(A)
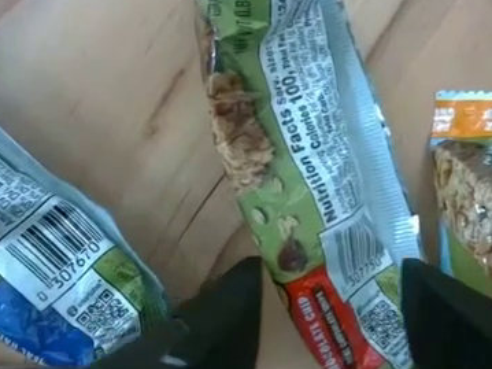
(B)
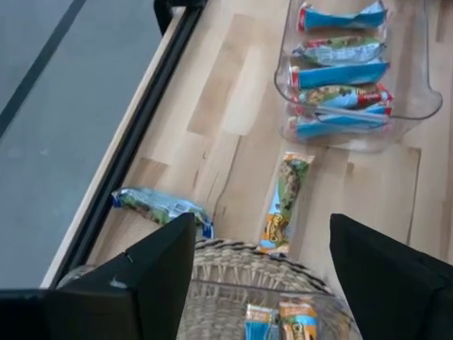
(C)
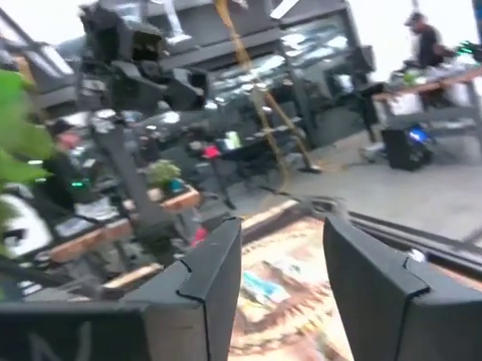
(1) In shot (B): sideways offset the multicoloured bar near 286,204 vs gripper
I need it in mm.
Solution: 49 to the right
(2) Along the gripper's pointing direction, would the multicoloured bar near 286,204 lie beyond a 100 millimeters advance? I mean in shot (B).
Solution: Yes.
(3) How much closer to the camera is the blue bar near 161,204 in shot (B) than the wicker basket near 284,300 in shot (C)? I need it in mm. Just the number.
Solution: 131
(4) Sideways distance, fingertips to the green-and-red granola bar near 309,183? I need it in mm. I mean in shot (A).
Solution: 6 to the left
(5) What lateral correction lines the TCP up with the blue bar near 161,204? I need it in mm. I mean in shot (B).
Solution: 99 to the left
